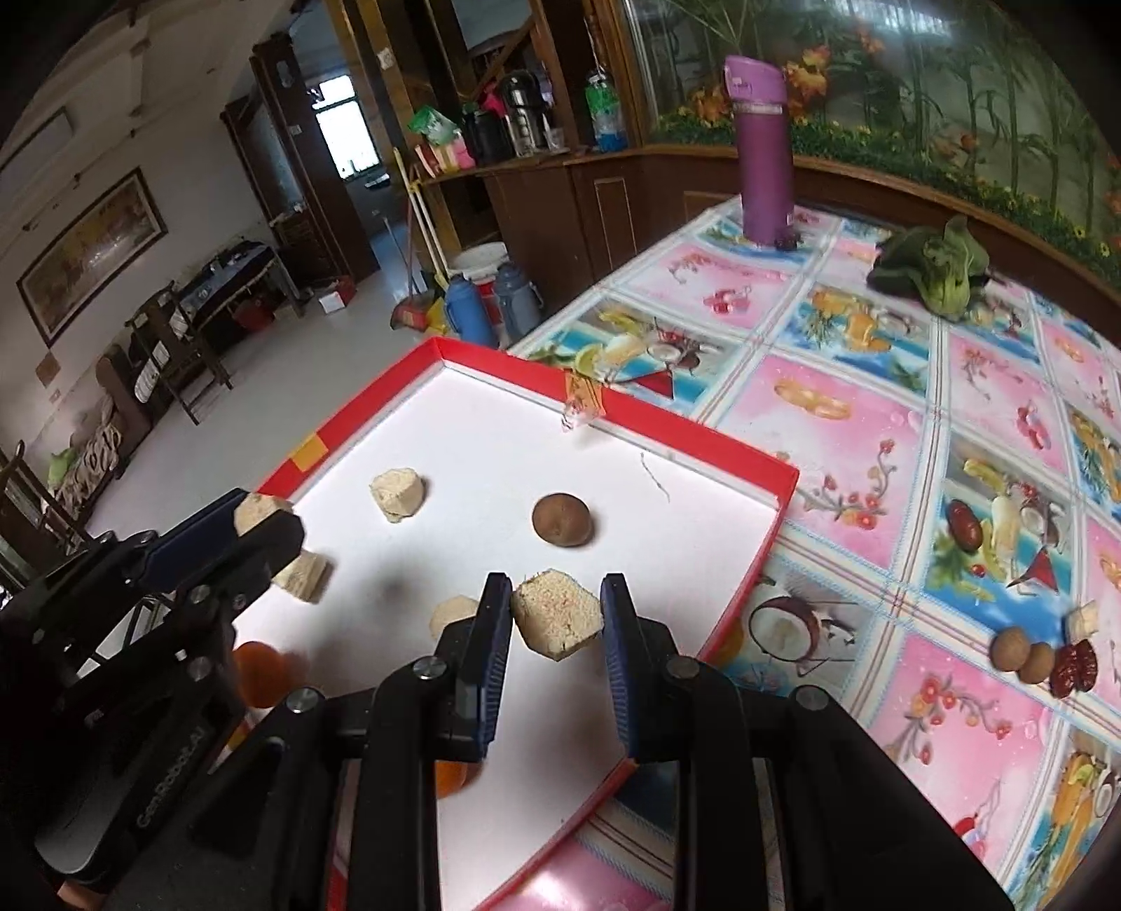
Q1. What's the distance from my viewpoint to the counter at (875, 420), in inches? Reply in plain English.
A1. The z-distance from the camera to the counter at (875, 420) is 8.3 in.

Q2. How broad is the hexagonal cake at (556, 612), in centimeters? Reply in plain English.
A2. In reality, the hexagonal cake at (556, 612) is 2.2 cm wide.

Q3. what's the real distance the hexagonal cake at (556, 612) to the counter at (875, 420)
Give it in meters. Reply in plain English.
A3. Taking depth into account, the hexagonal cake at (556, 612) and the counter at (875, 420) are 0.231 m apart.

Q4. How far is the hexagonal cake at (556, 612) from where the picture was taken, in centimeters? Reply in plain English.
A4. The hexagonal cake at (556, 612) is at a depth of 11.1 cm.

